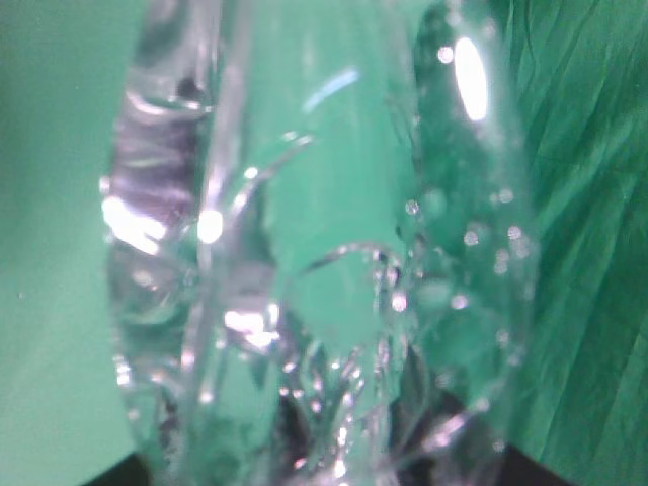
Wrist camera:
how far apart the point at (x=558, y=461) and the point at (x=108, y=139)
A) 13.5 inches
B) 24.5 inches
A)
If you stretched a string from the point at (x=75, y=357) straight to the point at (x=542, y=284), how long would it be?
A) 17.3 inches
B) 11.2 inches
B)
What's the depth to the point at (x=108, y=139)?
A) 17.6 inches
B) 8.2 inches
C) 3.8 inches
D) 38.0 inches
B)
So which is further, the point at (x=80, y=189) or the point at (x=542, y=284)?
A) the point at (x=542, y=284)
B) the point at (x=80, y=189)
A)
How much farther off is the point at (x=558, y=461) than the point at (x=75, y=357)?
A) 5.2 inches
B) 28.5 inches
C) 16.1 inches
D) 9.1 inches
A)
Give me the range from the camera to the point at (x=600, y=60).
A) 5.2 inches
B) 12.5 inches
C) 8.1 inches
D) 3.4 inches
B)
How far off is the point at (x=105, y=53) from whoever took this picture?
A) 7.8 inches
B) 4.0 inches
A)
